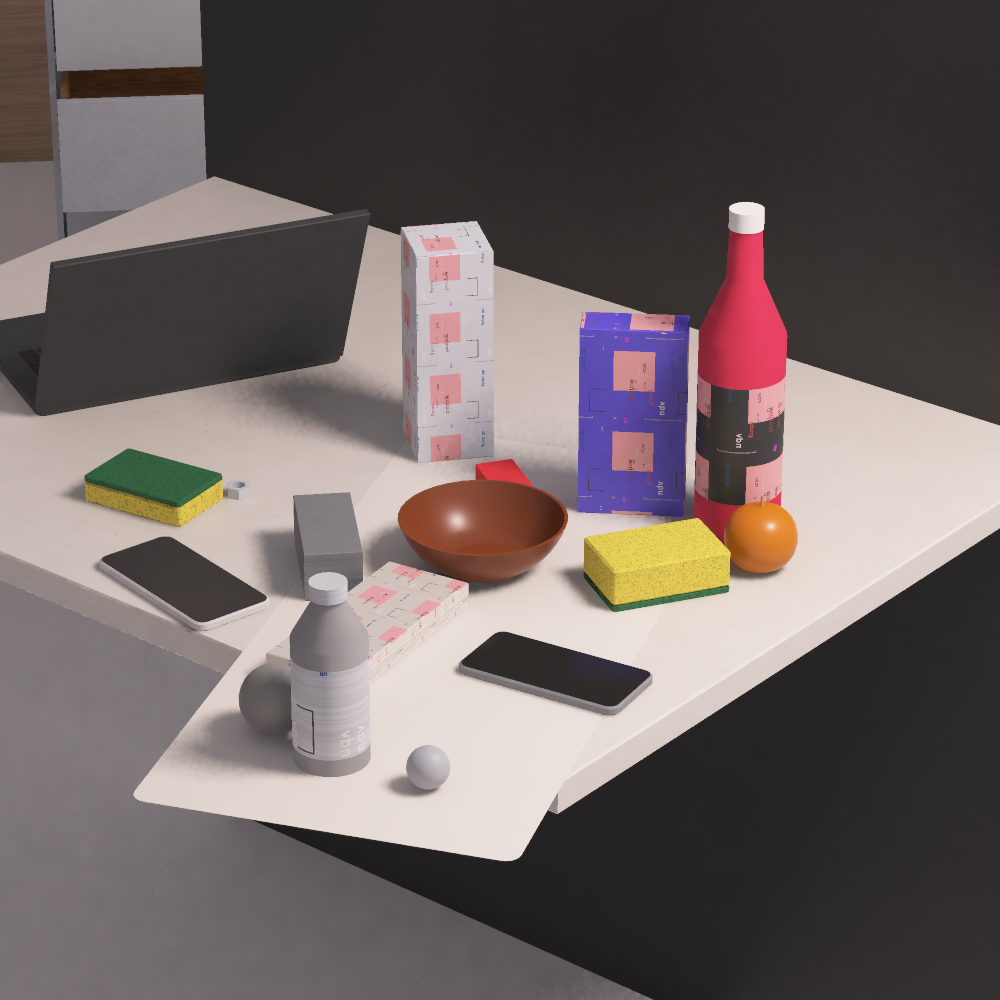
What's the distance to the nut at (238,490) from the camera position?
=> approx. 3.32 m
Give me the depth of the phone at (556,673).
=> approx. 3.03 m
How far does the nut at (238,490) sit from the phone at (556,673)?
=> approx. 0.43 m
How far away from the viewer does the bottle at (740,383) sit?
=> approx. 3.18 m
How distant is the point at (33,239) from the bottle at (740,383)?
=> approx. 2.98 m
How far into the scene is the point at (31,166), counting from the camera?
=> approx. 6.27 m
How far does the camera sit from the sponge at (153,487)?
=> approx. 3.29 m
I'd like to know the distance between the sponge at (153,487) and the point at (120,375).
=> approx. 0.23 m
